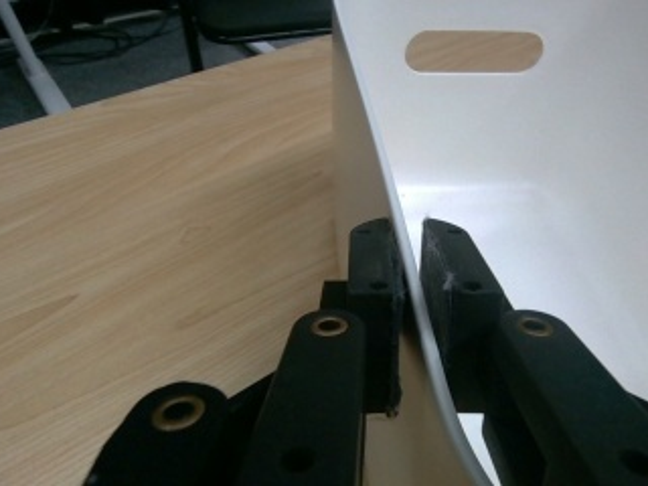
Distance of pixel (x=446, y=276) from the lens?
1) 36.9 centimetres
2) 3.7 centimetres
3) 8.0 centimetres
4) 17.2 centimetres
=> 3) 8.0 centimetres
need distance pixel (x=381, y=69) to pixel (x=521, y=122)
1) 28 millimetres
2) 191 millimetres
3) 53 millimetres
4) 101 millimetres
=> 4) 101 millimetres
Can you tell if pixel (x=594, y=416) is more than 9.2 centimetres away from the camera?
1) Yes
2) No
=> 2) No
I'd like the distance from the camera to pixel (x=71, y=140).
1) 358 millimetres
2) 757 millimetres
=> 1) 358 millimetres
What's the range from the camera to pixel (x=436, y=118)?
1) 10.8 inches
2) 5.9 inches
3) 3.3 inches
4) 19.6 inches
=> 1) 10.8 inches
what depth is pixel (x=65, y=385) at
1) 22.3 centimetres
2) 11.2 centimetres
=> 1) 22.3 centimetres
